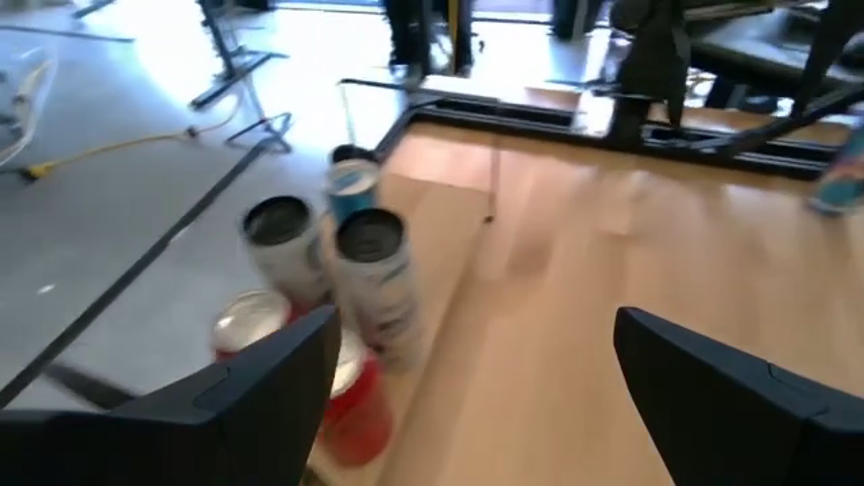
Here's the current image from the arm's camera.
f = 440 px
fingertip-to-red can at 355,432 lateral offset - left: 3 inches
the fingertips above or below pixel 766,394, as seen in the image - above
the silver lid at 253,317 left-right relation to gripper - left
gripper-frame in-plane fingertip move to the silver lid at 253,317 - left: 6 inches / down: 4 inches
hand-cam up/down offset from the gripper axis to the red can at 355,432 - down: 7 inches
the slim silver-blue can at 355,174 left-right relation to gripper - left
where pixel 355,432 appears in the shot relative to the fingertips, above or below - below
